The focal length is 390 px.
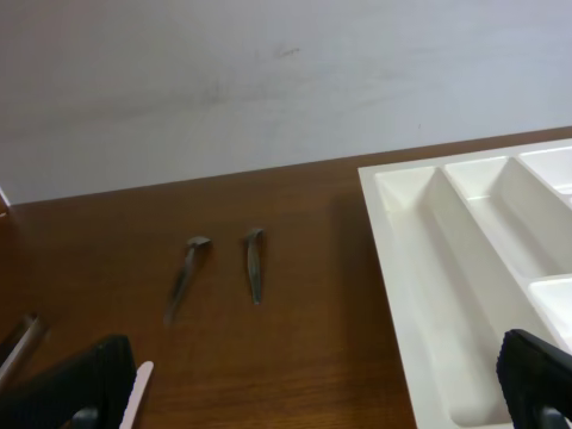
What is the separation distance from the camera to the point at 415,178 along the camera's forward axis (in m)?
0.437

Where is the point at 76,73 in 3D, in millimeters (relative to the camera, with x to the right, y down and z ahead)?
(-305, -208, 593)

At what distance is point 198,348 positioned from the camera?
1.092ft

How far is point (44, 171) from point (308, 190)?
0.449m

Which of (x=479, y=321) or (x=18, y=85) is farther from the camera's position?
(x=18, y=85)

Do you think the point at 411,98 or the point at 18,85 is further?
the point at 18,85

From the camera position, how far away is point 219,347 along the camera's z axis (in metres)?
0.329

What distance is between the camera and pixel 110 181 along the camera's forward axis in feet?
2.212

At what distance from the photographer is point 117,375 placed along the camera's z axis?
91mm

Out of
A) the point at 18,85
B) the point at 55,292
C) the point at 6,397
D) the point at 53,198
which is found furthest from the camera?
the point at 53,198

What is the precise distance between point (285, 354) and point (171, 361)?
3.78 inches

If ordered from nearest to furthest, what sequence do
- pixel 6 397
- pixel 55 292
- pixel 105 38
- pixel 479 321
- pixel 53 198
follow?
pixel 6 397 < pixel 479 321 < pixel 55 292 < pixel 105 38 < pixel 53 198

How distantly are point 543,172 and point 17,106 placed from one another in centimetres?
74.9

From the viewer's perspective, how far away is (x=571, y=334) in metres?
0.266

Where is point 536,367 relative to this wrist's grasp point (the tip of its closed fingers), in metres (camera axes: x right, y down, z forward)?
(0.044, -0.002, -0.020)

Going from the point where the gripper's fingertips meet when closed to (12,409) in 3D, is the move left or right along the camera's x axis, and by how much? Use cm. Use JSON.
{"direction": "left", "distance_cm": 5.0}

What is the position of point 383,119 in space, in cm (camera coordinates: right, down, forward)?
(15.2, -14.8, 59.1)

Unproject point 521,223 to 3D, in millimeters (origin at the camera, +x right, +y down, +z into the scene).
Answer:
(246, 9, 382)

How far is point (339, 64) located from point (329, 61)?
0.048 ft

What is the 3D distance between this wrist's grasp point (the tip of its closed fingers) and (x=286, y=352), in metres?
0.229

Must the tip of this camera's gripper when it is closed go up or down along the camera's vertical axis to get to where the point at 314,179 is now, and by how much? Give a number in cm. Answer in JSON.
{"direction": "up", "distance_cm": 8.6}

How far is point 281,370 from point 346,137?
0.408 m

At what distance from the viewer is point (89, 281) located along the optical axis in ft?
1.484

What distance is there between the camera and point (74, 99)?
613 millimetres

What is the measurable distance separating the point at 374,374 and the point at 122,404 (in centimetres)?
22.0

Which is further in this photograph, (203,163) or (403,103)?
(203,163)

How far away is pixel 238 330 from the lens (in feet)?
1.118
